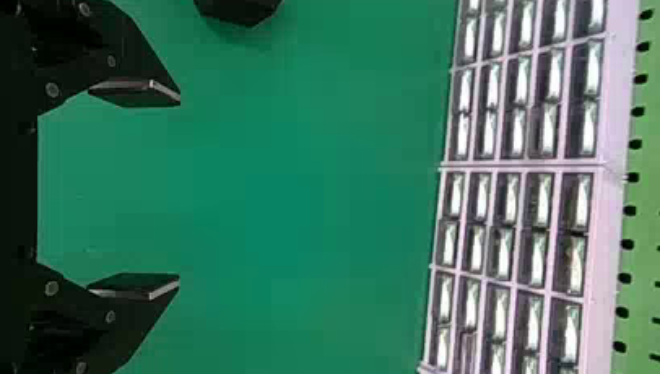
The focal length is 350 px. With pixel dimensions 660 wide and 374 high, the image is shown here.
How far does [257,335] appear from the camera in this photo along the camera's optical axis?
0.372 meters

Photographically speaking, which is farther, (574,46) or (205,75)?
(574,46)

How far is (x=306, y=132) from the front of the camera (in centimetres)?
40.2

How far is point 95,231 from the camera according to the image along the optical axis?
0.274 m

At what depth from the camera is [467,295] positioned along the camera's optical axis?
523 millimetres

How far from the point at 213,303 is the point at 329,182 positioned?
0.185 meters

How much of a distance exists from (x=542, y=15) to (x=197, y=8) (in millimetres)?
463

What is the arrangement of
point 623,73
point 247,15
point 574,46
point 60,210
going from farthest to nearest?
point 623,73 > point 574,46 > point 247,15 > point 60,210

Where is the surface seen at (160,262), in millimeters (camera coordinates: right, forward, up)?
(-148, 306, -66)

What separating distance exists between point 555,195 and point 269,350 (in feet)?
1.317

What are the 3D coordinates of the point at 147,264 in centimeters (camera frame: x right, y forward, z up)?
(-15.7, 30.0, -6.6)

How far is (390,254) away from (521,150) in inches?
9.28

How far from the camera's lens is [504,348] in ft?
1.564

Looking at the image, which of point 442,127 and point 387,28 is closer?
point 387,28

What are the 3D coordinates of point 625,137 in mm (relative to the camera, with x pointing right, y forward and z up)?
(432, 506, 73)

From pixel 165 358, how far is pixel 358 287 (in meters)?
0.247

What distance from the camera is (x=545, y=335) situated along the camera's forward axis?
1.450 ft

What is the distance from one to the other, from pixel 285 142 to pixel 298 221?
9.1 centimetres

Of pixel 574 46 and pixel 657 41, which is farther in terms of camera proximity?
pixel 657 41

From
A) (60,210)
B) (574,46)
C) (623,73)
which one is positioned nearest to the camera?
(60,210)

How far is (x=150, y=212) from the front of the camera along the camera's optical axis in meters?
0.299

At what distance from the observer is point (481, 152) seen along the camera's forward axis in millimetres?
536

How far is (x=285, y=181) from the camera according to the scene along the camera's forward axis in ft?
1.268
